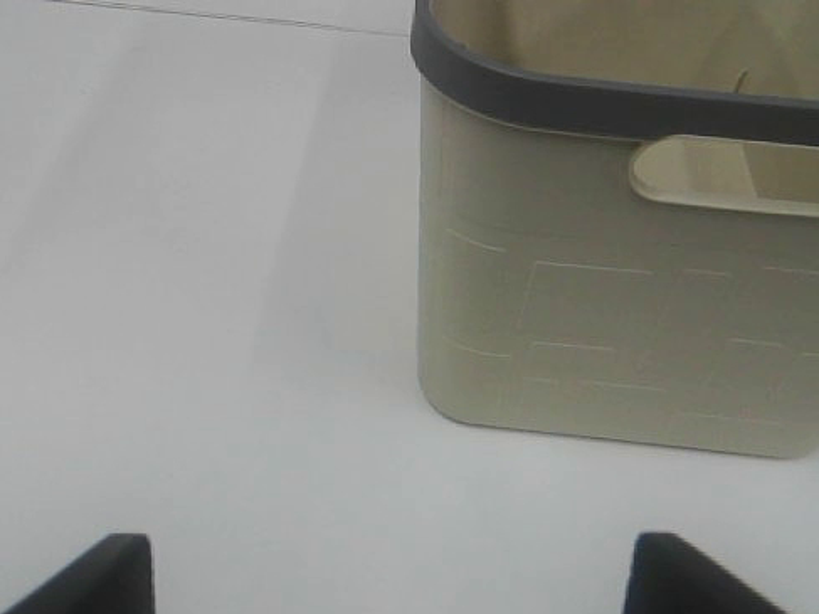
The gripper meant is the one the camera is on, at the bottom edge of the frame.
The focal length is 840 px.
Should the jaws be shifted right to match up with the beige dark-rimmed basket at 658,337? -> yes
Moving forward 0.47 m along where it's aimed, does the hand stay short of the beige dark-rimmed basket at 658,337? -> no
